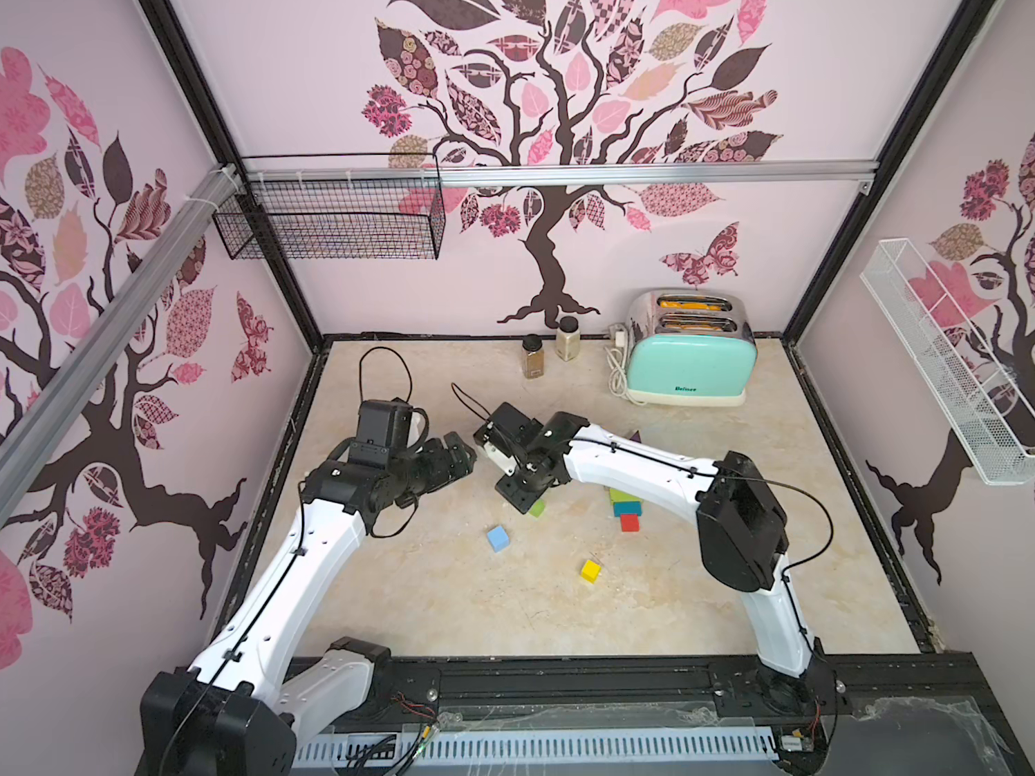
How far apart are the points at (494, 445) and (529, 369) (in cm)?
42.5
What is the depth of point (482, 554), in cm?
89.8
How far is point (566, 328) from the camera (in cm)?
113.1
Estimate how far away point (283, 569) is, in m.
0.465
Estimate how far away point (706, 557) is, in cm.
54.4
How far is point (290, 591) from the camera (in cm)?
45.1
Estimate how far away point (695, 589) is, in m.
0.864
